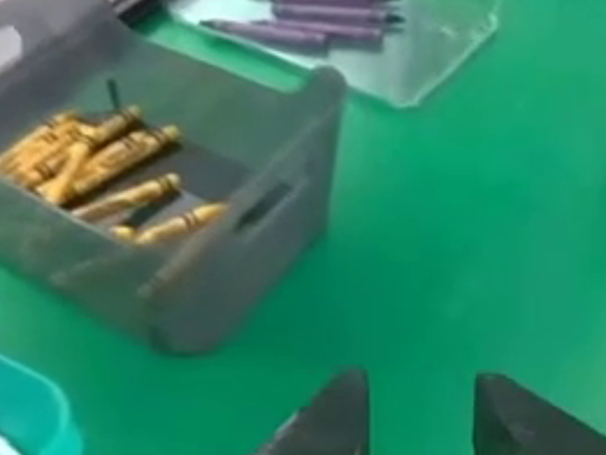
<question>How far away from the viewer does point (68, 217) sit? [meters] Leave out the unit.</question>
<answer>0.291</answer>
<question>Can you measure point (477, 121) to point (68, 217)? [meters] Leave out the unit.</question>
<answer>0.263</answer>
<question>closest to cam between point (186, 316) and point (314, 26)?</question>
<answer>point (186, 316)</answer>
<question>Camera distance of point (152, 15)? [meters] Leave out the unit.</question>
<answer>0.552</answer>
